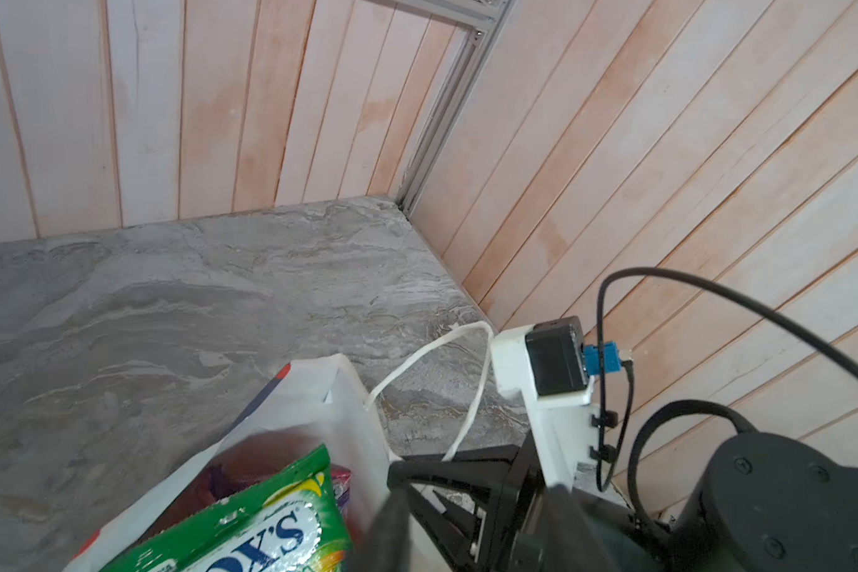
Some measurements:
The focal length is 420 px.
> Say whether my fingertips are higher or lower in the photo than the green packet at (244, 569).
higher
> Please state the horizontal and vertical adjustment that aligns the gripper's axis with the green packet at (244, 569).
5 inches to the left, 7 inches down
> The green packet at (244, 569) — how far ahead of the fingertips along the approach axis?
4 inches
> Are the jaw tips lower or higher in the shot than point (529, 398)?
lower
